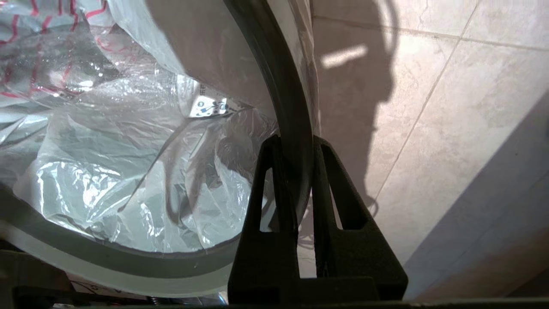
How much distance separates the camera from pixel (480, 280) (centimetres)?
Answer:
about 80.1 centimetres
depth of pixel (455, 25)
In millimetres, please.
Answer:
about 379 millimetres
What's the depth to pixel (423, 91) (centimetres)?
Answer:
about 44.3 centimetres
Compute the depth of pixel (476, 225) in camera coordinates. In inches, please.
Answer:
about 25.9 inches
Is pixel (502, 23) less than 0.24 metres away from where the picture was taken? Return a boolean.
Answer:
false
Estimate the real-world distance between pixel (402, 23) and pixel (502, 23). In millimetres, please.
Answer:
about 133 millimetres
